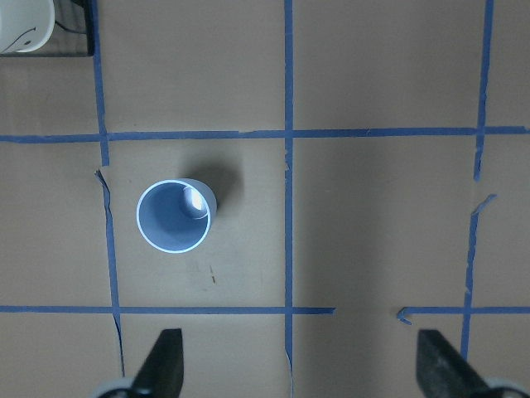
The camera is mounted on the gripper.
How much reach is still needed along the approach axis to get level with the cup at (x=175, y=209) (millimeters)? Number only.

338

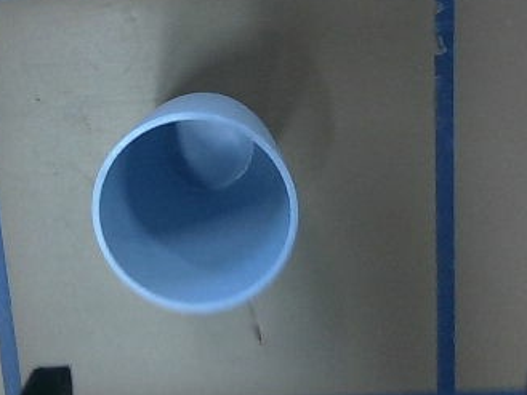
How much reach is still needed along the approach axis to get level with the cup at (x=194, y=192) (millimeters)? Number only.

225

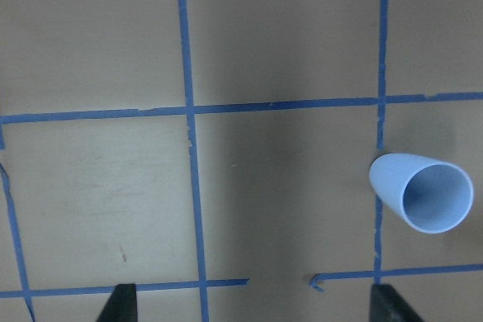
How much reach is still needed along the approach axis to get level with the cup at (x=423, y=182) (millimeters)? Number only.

312

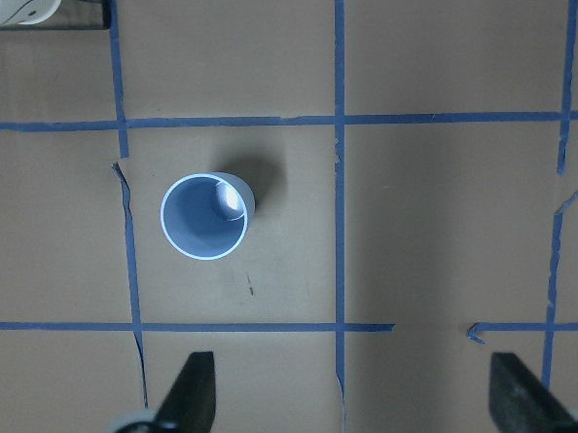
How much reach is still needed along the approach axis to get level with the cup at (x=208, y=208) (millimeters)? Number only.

341

